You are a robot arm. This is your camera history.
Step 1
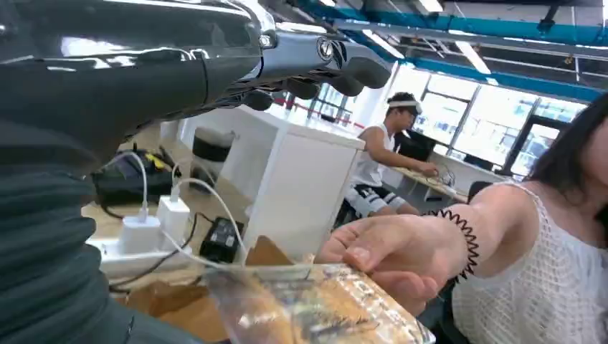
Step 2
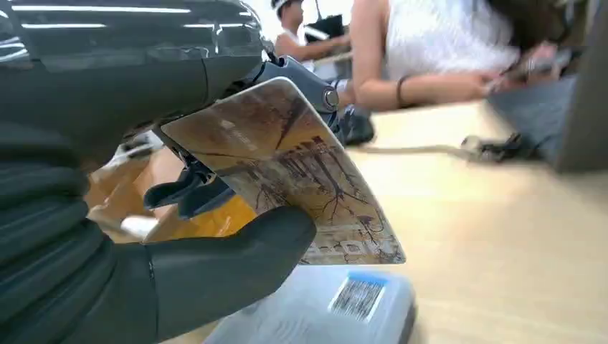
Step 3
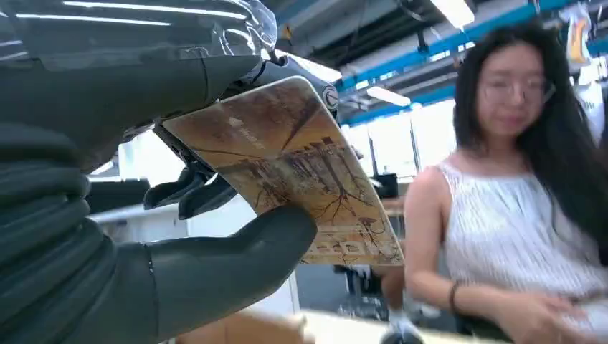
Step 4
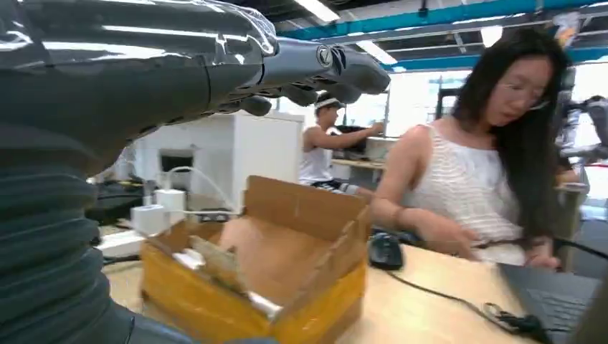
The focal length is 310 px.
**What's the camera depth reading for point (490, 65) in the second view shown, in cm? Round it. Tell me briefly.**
Close to 58 centimetres.

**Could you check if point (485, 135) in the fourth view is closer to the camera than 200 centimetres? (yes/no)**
Yes.

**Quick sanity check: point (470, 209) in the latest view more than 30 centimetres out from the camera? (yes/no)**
Yes.

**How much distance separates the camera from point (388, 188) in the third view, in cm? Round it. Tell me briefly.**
269 centimetres, roughly.

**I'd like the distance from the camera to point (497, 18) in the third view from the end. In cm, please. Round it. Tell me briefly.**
I'd estimate 57 centimetres.

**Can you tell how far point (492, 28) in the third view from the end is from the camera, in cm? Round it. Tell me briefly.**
Its depth is about 58 centimetres.

